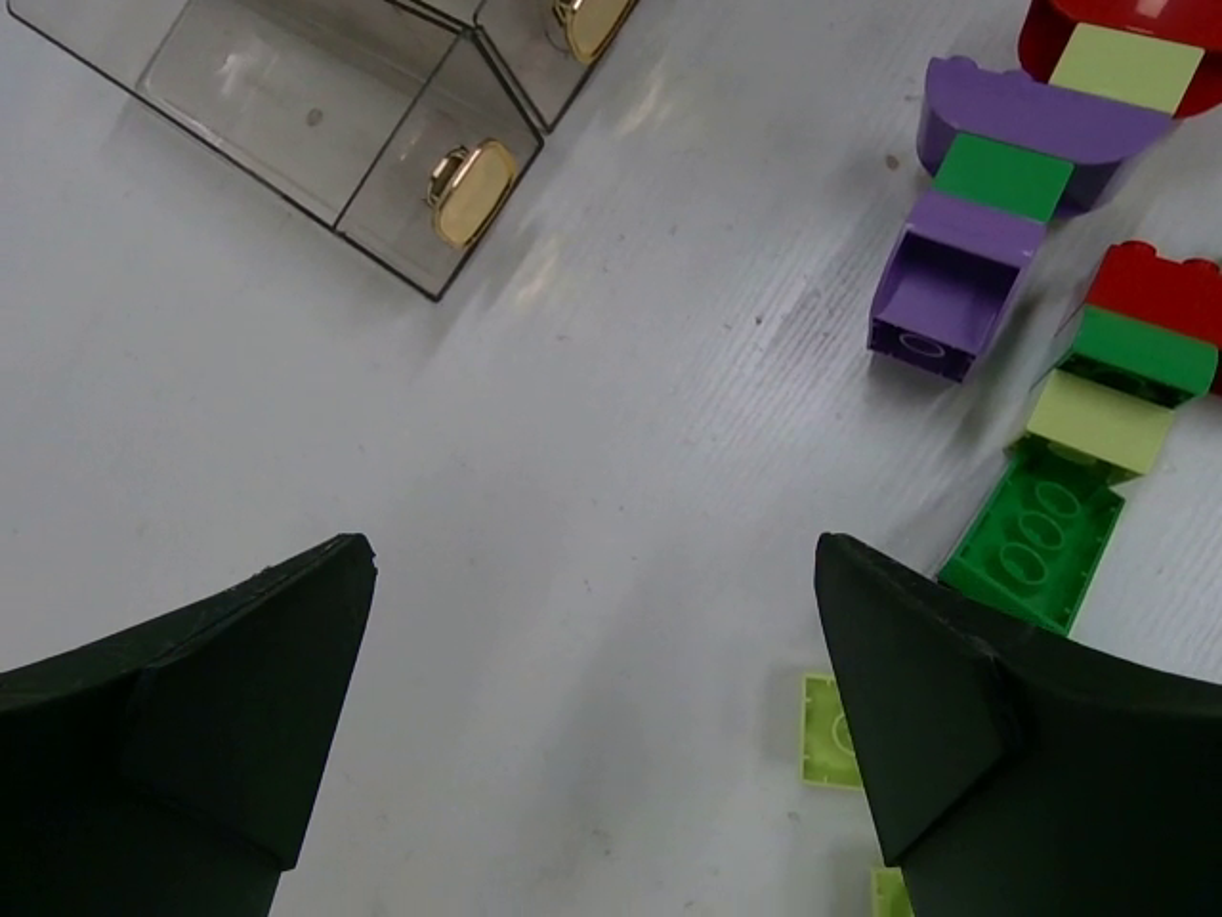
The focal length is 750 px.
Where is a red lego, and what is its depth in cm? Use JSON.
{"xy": [1138, 285], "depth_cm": 20.0}
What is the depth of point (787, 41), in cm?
27.5
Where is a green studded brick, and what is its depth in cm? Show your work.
Position in the image: (990, 172)
Endpoints: (944, 160), (1061, 193)
Span in the image = sqrt((1061 - 944)^2 + (193 - 160)^2) = 122 px
Physical span: about 3.1 cm
Distance = focal length * physical span / span in the image = 750 * 3.1 / 122 = 19.1 cm
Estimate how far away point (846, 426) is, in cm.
24.7
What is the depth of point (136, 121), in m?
0.368
